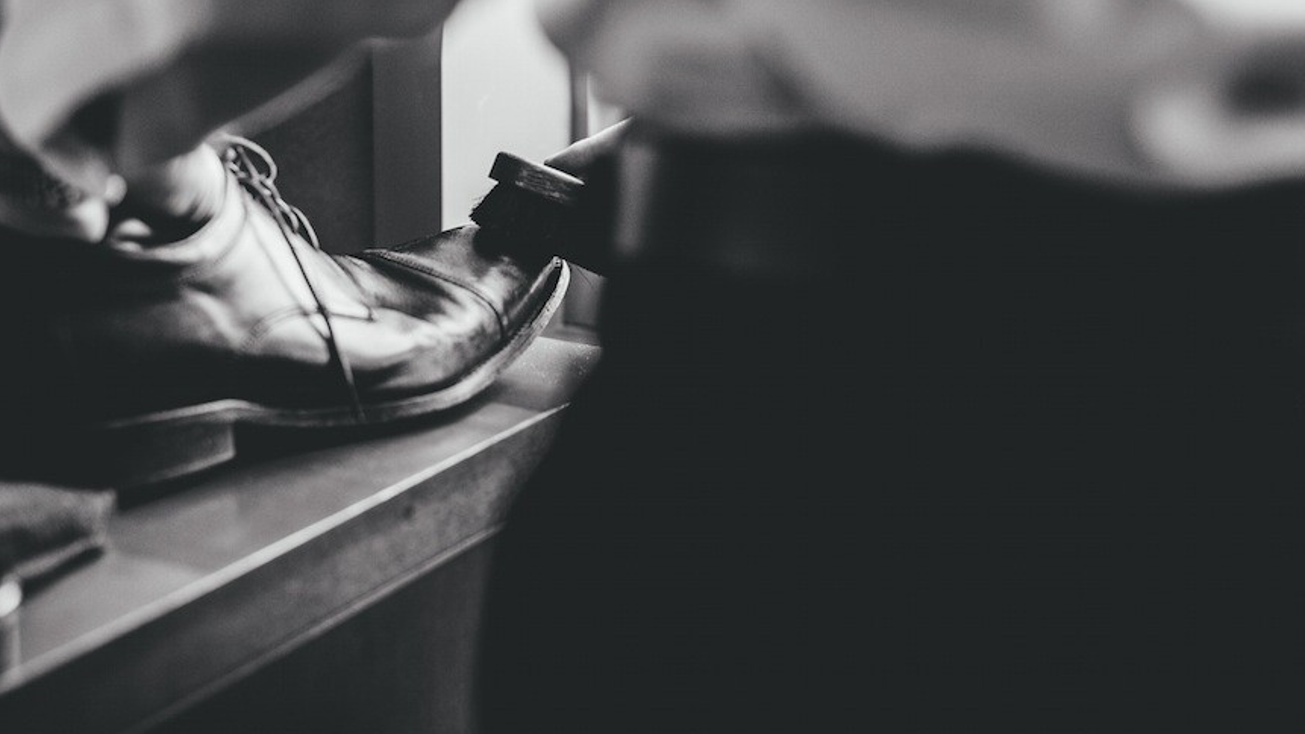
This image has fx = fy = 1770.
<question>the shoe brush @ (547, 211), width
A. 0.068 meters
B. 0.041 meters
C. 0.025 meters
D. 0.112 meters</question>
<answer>B</answer>
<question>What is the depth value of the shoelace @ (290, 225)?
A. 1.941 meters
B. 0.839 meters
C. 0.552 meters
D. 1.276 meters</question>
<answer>B</answer>
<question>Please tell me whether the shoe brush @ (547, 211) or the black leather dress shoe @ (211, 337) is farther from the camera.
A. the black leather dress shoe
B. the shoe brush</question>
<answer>B</answer>
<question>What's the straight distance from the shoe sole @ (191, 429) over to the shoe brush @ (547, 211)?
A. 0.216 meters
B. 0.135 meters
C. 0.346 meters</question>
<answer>A</answer>
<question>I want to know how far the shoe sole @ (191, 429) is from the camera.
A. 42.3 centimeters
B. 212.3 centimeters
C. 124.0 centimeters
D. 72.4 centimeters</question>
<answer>D</answer>
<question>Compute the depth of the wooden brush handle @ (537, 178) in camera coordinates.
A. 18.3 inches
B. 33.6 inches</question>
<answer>B</answer>
